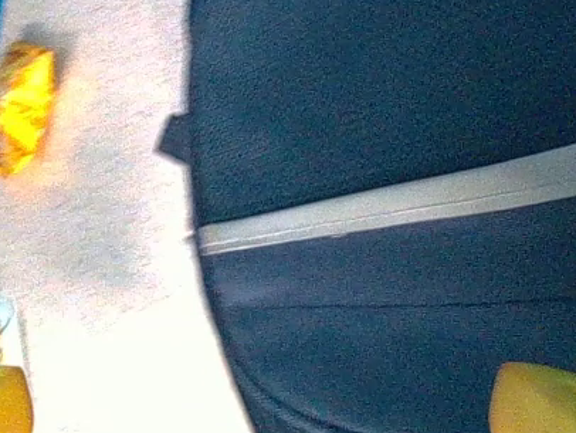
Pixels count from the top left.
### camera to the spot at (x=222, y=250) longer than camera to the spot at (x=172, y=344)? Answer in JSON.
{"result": false}

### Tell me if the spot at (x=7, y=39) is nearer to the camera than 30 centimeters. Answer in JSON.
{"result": false}

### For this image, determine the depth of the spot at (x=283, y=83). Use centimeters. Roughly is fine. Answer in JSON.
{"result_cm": 17}

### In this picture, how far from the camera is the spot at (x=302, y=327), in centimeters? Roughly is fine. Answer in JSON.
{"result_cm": 15}

